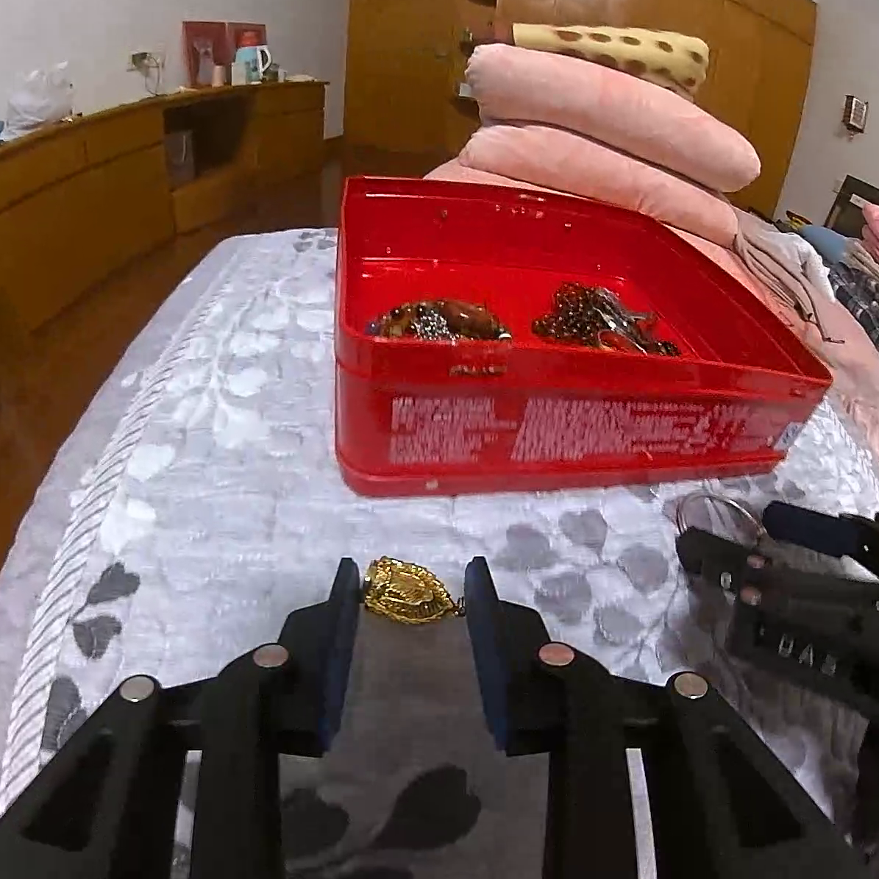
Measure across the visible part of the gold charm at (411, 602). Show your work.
Actual size ≈ 1.8 cm
Endpoints: (406, 624), (421, 567)
Apparent size = sqrt((421 - 406)^2 + (624 - 567)^2) = 59 px
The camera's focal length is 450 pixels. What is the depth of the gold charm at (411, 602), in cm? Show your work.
Depth = focal length * actual size / apparent size = 450 * 1.8 / 59 = 13.7 cm
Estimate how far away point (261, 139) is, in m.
1.715
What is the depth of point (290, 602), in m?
0.138
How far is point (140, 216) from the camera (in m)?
1.253
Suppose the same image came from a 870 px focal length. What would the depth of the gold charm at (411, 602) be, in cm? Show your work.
Depth = focal length * actual size / apparent size = 870 * 1.8 / 59 = 26.5 cm
